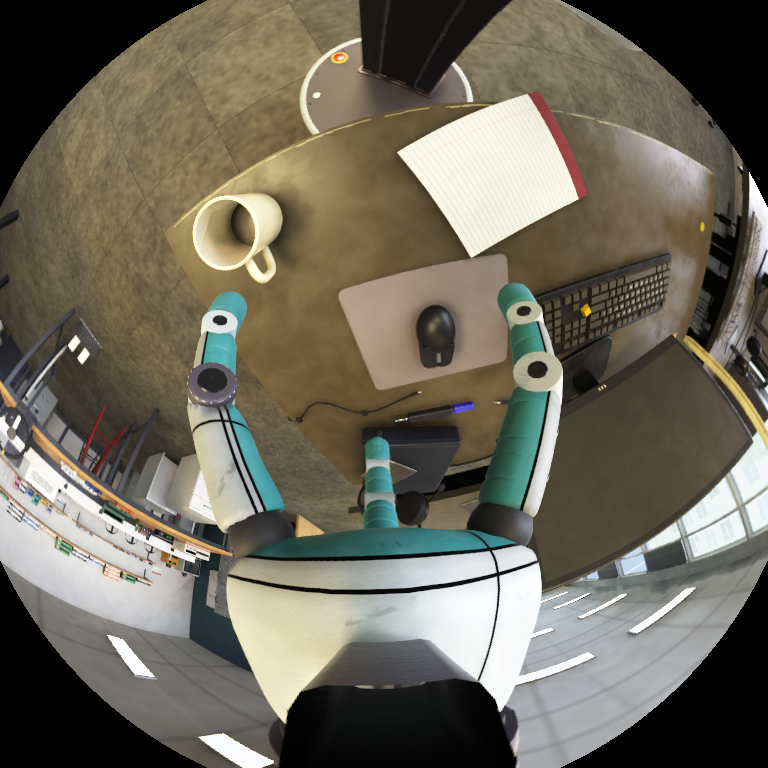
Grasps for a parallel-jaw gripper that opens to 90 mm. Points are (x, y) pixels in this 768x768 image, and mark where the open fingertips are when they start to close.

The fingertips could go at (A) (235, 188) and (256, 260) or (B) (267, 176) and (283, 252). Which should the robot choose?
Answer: A

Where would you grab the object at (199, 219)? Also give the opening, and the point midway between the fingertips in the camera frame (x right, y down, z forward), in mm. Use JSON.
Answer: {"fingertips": [[247, 190], [265, 250]], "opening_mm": 90, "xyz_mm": [-165, -211, 252]}

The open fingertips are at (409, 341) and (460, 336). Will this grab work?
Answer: Yes

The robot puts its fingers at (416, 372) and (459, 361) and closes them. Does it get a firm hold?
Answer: No

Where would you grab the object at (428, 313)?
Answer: [[410, 341], [459, 333]]

